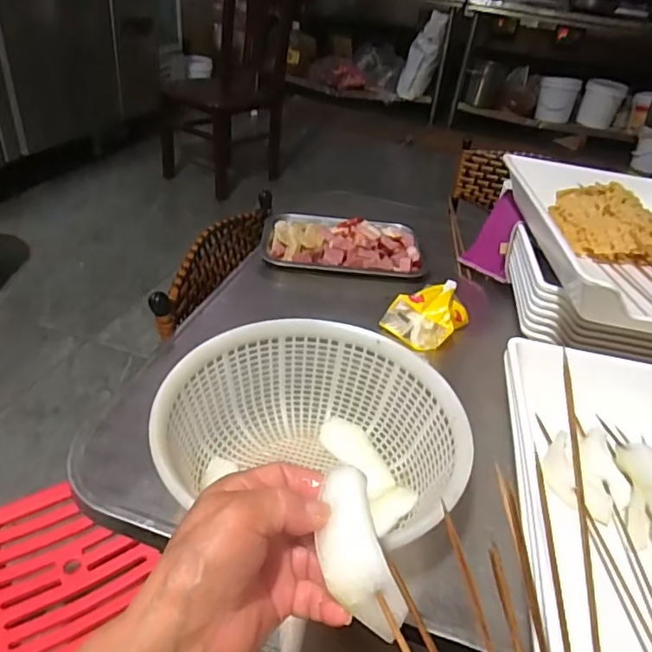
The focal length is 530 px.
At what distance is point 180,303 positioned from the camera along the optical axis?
67.7 cm

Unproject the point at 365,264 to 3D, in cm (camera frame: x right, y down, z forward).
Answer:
(5.8, -9.1, 78.4)

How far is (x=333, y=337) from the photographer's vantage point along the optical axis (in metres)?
0.520

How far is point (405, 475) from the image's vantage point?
0.484 meters

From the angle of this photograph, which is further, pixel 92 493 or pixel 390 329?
pixel 390 329

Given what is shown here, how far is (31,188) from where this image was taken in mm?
2183

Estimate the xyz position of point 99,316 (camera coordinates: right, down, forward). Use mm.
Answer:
(-680, -30, 1606)

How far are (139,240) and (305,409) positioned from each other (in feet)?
5.330

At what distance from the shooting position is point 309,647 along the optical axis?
19.58 inches

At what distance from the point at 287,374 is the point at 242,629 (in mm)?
299

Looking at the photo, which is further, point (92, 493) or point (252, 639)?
point (92, 493)

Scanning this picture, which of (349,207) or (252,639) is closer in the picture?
(252,639)

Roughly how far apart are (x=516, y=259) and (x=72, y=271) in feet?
4.966

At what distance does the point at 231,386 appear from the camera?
0.503 m

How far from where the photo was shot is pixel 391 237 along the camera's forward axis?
0.844m

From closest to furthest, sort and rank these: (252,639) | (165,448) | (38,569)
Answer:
(252,639) → (165,448) → (38,569)

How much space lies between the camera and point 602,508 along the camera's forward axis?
459 mm

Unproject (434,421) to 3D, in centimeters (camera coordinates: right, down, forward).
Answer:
(9.4, 8.3, 46.5)

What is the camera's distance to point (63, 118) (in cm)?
229.4

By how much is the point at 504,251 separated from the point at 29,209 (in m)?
1.963

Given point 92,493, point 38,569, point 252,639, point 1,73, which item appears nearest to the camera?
point 252,639

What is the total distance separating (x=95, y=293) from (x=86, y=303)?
0.196 feet

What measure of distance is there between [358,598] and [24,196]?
2.335 metres
